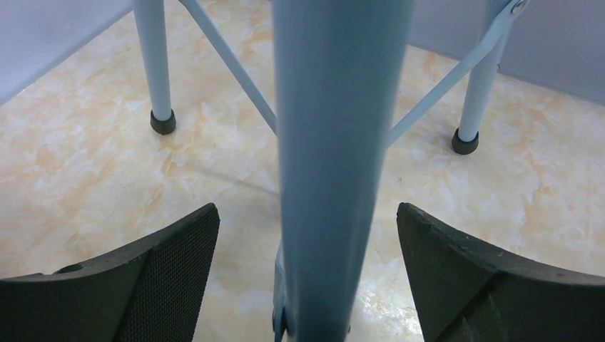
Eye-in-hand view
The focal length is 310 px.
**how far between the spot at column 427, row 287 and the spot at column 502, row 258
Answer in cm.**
Best guess: 3.7 centimeters.

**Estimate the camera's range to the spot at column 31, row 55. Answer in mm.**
302 millimeters or so.

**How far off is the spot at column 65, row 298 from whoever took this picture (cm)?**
It's roughly 5.4 centimeters from the lens.

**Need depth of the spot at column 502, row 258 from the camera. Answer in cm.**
The depth is 8.0 centimeters.

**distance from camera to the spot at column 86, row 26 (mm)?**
About 332 millimeters from the camera.

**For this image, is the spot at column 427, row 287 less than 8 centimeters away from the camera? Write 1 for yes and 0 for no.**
0

